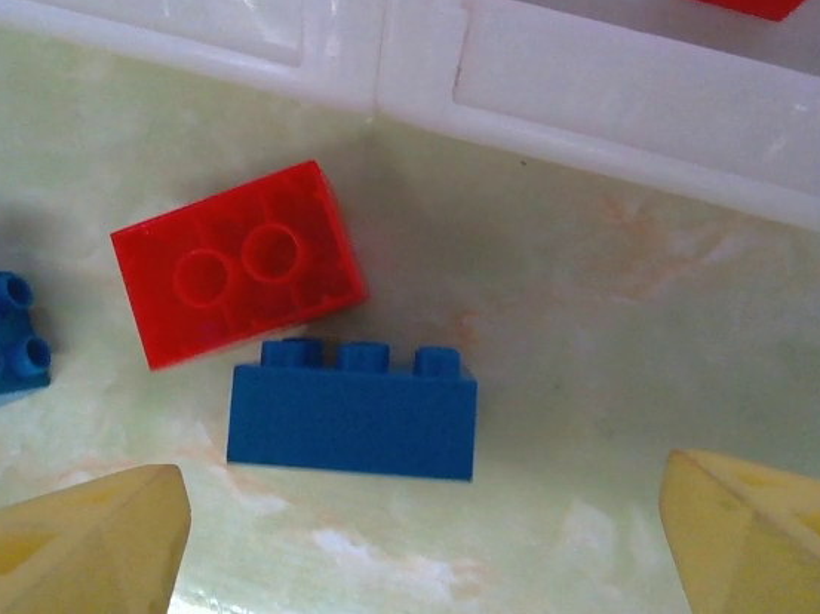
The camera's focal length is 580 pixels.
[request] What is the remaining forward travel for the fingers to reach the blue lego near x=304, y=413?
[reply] About 2.0 cm.
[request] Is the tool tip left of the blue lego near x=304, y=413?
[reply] No.
